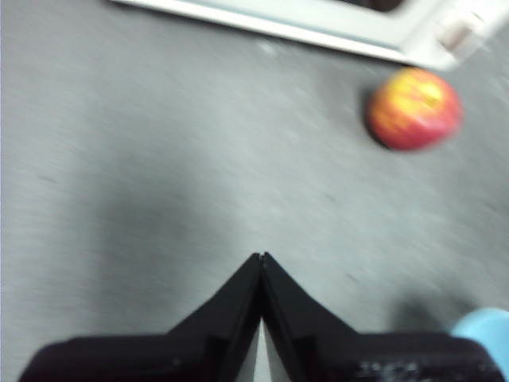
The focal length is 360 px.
Q1. Check: the oven lies to the left of the end effector? Return a boolean.
A1. false

Q2. Is the gripper to the left of the apple in the image? Return a boolean.
A2. true

Q3. How far away along the pointing direction is the oven from the gripper fingertips in centimetres?
A3. approx. 26.8 centimeters

Q4. how much further does the gripper need to advance to be level with the apple
(in centimetres)
A4. approx. 21.2 centimeters

